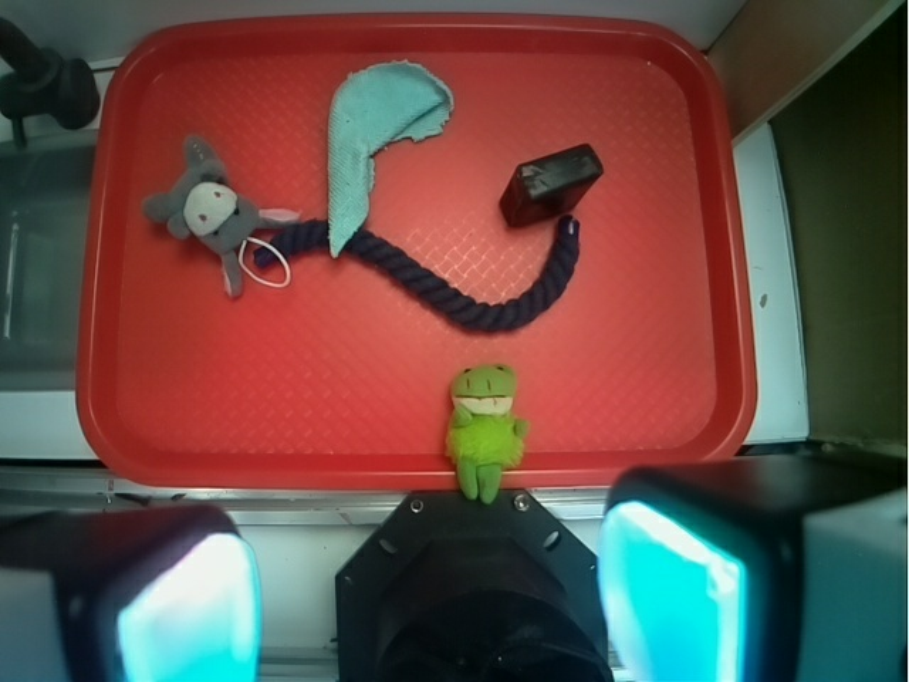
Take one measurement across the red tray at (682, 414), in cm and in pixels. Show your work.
Actual size ~ 40.2 cm
Edge pixels: (87, 260), (741, 244)
Apparent size = sqrt((741 - 87)**2 + (260 - 244)**2) = 654 px
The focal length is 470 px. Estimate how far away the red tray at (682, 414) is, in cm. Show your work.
Depth = focal length * actual size / apparent size = 470 * 40.2 / 654 = 28.9 cm
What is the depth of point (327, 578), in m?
0.277
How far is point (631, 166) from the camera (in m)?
0.296
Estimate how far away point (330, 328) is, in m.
0.283
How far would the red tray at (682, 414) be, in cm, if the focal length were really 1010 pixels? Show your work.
Depth = focal length * actual size / apparent size = 1010 * 40.2 / 654 = 62.1 cm
